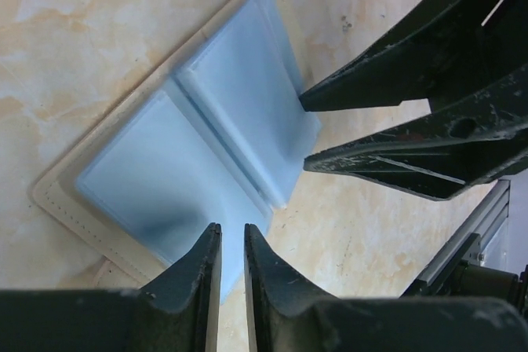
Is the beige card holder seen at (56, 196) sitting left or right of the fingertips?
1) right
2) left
2
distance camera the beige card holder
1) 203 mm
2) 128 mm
2
